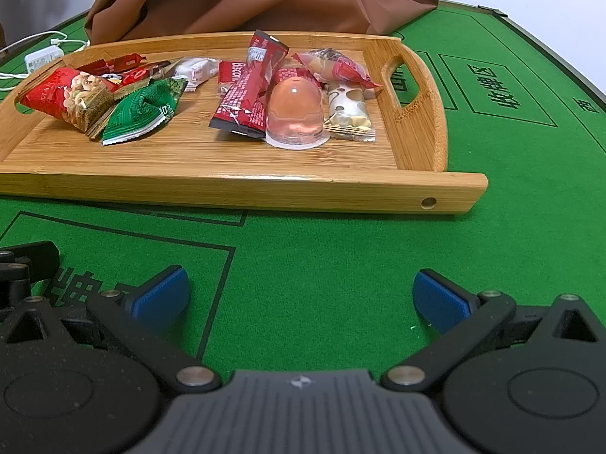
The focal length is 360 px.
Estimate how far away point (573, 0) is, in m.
0.635
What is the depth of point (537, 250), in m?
0.174
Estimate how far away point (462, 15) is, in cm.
62.4
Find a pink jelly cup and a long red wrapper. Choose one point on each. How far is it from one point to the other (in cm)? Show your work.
Pink jelly cup: at (295, 109), depth ~ 22.0 cm
Long red wrapper: at (249, 94), depth ~ 24.1 cm
Gap across the image ~ 3.5 cm
Depth gap = 24.1 - 22.0 = 2.1 cm
Total distance = sqrt(gap across the image**2 + depth gap**2) = sqrt(3.5**2 + 2.1**2) = 4.1 cm
